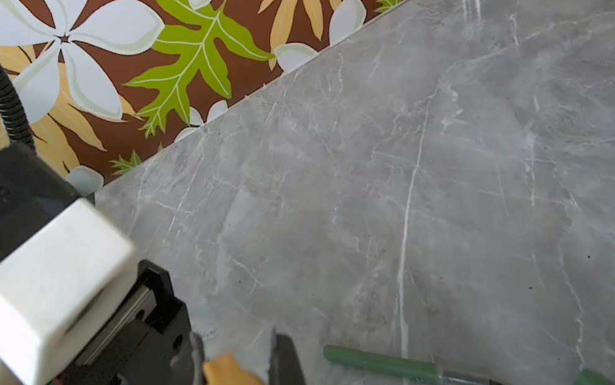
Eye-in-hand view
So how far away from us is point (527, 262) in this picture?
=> 36.5 cm
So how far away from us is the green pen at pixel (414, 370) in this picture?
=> 33.2 cm
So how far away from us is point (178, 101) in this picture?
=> 61.7 cm
